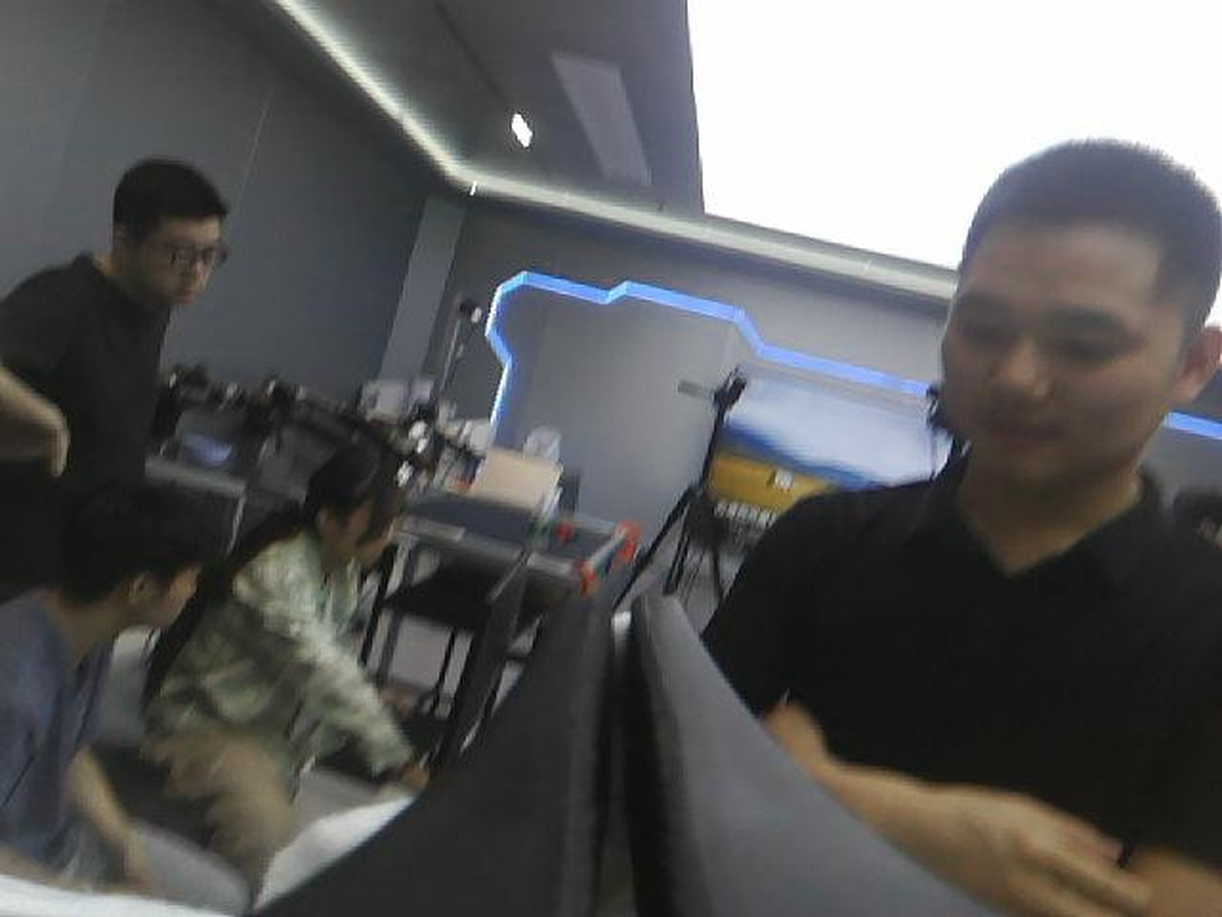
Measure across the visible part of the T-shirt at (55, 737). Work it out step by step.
Real size ≈ 35.2 cm
Opposite edges: (55, 627), (55, 866)
Size in the image = 866 − 627 = 239 px
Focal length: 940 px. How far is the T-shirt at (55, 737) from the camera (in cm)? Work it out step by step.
Distance = focal length × real size / size in the image = 940 × 35.2 / 239 = 138.4 cm
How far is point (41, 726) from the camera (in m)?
1.280
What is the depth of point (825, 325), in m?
4.077
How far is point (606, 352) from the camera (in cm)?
419.4
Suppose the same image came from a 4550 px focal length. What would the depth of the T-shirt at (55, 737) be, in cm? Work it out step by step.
Distance = focal length × real size / size in the image = 4550 × 35.2 / 239 = 670.1 cm
